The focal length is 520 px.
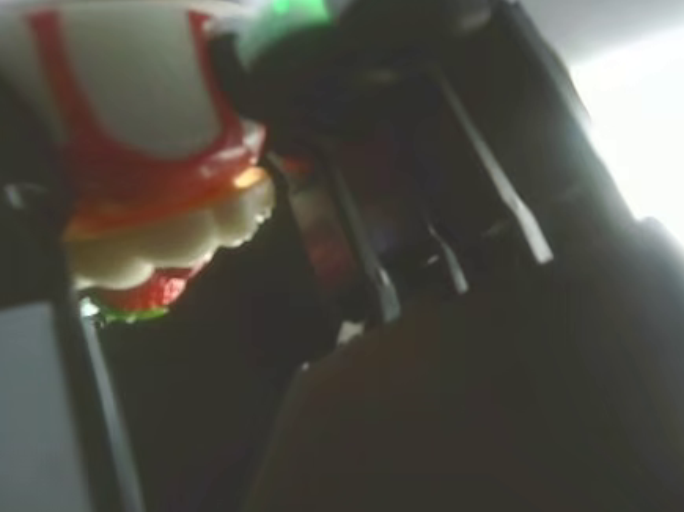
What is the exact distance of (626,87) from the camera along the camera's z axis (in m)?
0.334

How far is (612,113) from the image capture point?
0.345 m

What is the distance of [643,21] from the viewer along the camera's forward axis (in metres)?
0.320

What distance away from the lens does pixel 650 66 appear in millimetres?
320
